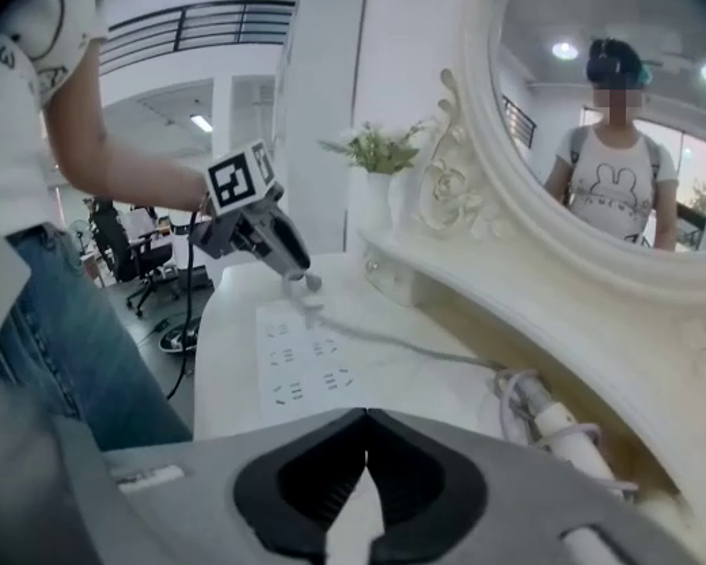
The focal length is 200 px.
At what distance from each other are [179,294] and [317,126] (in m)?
2.150

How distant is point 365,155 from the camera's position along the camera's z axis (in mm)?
421

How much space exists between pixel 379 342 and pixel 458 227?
0.792ft

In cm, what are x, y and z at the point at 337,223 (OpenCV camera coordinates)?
(-7.0, -26.2, 89.9)

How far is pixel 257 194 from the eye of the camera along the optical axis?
0.225 meters

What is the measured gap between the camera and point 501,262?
258 millimetres

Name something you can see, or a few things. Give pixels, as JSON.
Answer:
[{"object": "strip", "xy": [288, 355]}]

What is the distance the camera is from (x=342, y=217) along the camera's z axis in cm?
89.8

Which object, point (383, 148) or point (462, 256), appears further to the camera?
point (383, 148)

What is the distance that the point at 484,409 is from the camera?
159mm

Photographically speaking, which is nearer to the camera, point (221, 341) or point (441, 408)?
point (441, 408)

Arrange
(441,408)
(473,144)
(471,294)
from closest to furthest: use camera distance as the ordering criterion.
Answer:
(441,408) → (471,294) → (473,144)

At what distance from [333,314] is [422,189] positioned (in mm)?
304

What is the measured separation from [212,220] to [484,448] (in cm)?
33.9

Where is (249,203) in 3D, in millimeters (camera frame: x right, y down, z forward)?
(-124, -96, 228)

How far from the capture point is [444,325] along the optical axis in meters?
0.287

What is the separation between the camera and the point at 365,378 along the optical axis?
199 millimetres

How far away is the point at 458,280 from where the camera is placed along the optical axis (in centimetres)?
21.3
